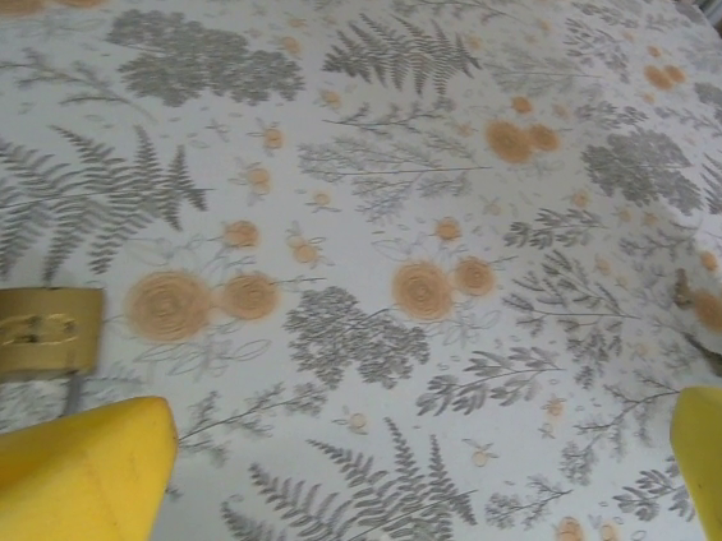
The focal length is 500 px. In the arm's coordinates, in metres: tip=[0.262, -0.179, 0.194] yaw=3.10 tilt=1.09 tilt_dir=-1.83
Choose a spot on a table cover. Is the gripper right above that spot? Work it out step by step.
Table cover: pixel (385, 184)
Where the gripper would land: (278, 507)
Gap right in the picture ≈ 0.045 m
Gap up in the picture ≈ 0.203 m
Picture right, in the arm's axes = (cos(yaw), sin(yaw)) = (cos(3.10), sin(3.10)) = (-0.999, 0.042)
Picture up, in the arm's axes = (-sin(yaw), cos(yaw)) = (-0.042, -0.999)
Move = gap right × picture right + gap up × picture up = 0.045 × (-0.999, 0.042) + 0.203 × (-0.042, -0.999) = (-0.053, -0.201) m
Goal = tip + move = (0.262, -0.179) + (-0.053, -0.201) = (0.209, -0.380) m
Distance to move = √((-0.053)² + (-0.201)²) = 0.208 m
Lined up (within 0.02 m)? 0.208 ≥ 0.02, so no
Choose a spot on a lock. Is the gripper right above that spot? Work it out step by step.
Lock: pixel (45, 331)
Where the gripper would land: (278, 507)
Gap right in the picture ≈ -0.114 m
Gap up in the picture ≈ 0.063 m
Picture right, in the arm's axes = (cos(yaw), sin(yaw)) = (cos(3.10), sin(3.10)) = (-0.999, 0.042)
Picture up, in the arm's axes = (-sin(yaw), cos(yaw)) = (-0.042, -0.999)
Move = gap right × picture right + gap up × picture up = -0.114 × (-0.999, 0.042) + 0.063 × (-0.042, -0.999) = (0.111, -0.068) m
Goal = tip + move = (0.262, -0.179) + (0.111, -0.068) = (0.373, -0.247) m
Distance to move = √(0.111² + (-0.068)²) = 0.130 m
Lined up (within 0.02 m)? 0.130 ≥ 0.02, so no
